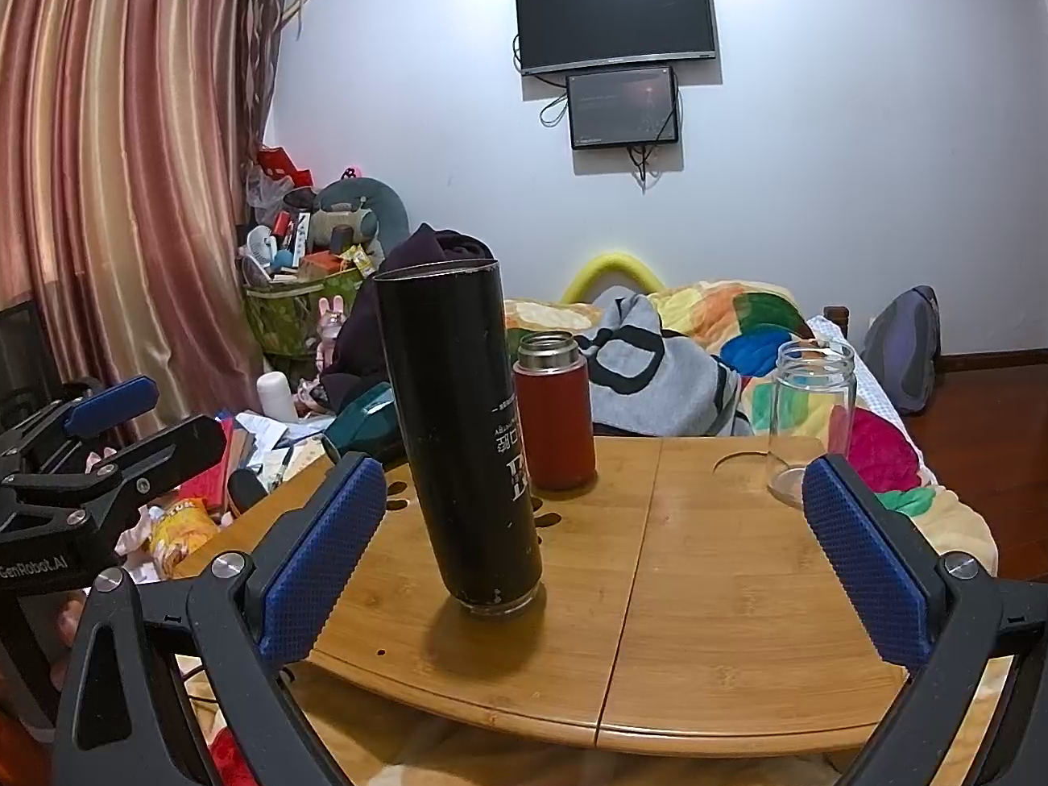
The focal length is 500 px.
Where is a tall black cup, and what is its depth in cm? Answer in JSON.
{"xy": [441, 313], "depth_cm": 20.9}
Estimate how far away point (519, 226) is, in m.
1.950
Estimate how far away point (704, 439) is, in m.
0.470
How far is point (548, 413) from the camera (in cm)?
38.4
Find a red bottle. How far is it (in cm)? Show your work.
Location: (553, 401)
Edge pixels: (546, 332), (561, 489)
Size in pixels = √((561 - 546)² + (489 - 332)²) = 158 px
True size ≈ 13.2 cm
Depth = focal length · true size / size in pixels = 500 · 13.2 / 158 = 41.8 cm
